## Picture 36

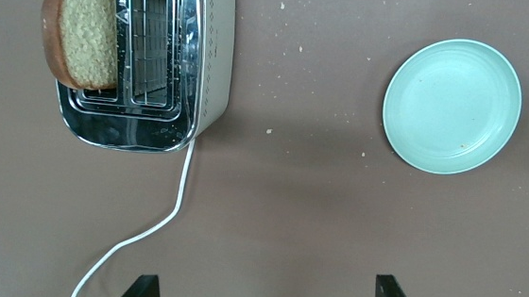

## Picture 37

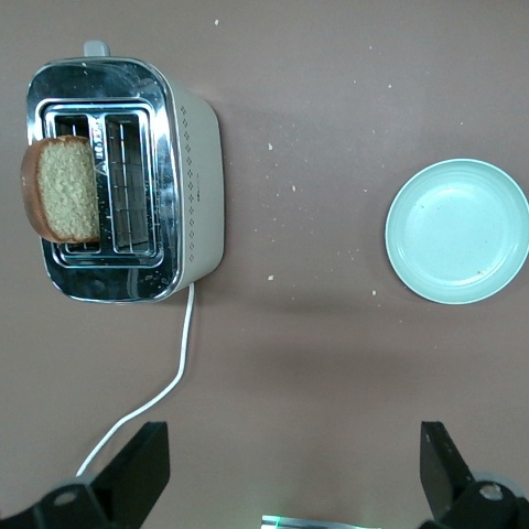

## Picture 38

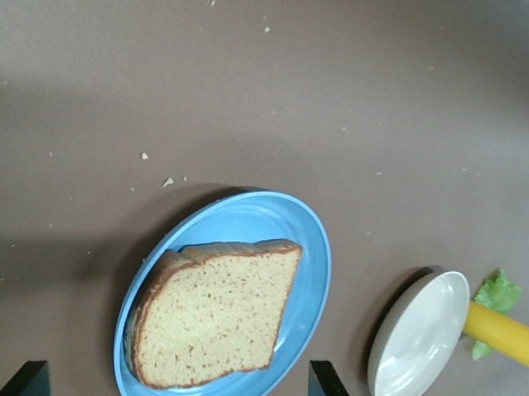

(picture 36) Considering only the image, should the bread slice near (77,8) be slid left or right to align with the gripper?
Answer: Right.
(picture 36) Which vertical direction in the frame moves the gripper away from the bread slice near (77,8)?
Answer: Down.
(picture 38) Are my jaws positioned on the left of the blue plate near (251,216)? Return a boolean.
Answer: True
